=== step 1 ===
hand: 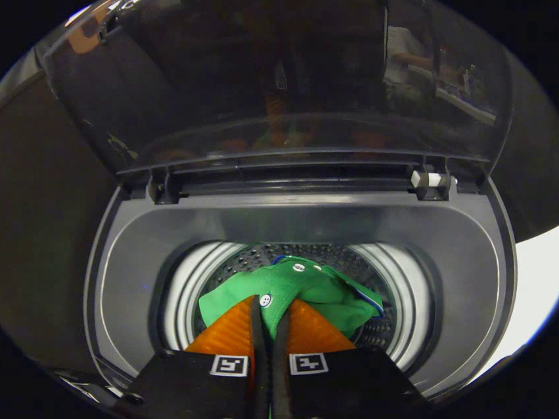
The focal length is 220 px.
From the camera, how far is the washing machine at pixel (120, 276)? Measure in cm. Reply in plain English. From the lens, the washing machine at pixel (120, 276) is about 15.0 cm away.
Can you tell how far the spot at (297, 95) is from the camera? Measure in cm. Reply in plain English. The depth of the spot at (297, 95) is 11.3 cm.
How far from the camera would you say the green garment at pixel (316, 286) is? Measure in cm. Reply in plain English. The estimated depth of the green garment at pixel (316, 286) from the camera is 13.7 cm.
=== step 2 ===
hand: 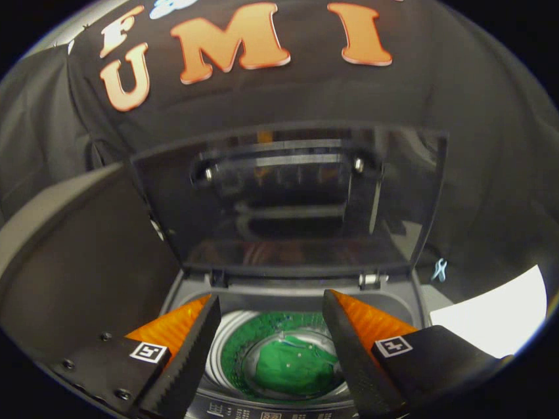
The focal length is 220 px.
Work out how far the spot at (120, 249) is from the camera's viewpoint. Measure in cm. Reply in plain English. The camera sees the spot at (120, 249) at a depth of 24.6 cm.
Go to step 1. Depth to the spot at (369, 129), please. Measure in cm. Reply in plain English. From where the picture was taken, the spot at (369, 129) is about 12.6 cm away.
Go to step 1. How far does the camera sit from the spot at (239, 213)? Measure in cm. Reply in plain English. Looking through the camera, the spot at (239, 213) is about 16.5 cm away.
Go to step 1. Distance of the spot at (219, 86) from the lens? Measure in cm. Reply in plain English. The picture puts the spot at (219, 86) at a depth of 10.8 cm.
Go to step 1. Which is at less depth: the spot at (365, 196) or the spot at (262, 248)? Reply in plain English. For the spot at (365, 196) versus the spot at (262, 248), closer to the camera is the spot at (365, 196).
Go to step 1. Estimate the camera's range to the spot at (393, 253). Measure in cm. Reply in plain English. Looking through the camera, the spot at (393, 253) is about 18.6 cm away.
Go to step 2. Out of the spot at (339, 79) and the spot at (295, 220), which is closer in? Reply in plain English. Checking the spot at (339, 79) against the spot at (295, 220), the one with less depth is the spot at (295, 220).
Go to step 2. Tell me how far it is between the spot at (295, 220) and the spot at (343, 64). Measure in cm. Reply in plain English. Going straight from the spot at (295, 220) to the spot at (343, 64) covers 58.5 cm.
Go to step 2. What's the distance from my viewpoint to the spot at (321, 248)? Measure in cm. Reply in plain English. The spot at (321, 248) lies at roughly 26.4 cm from the camera.
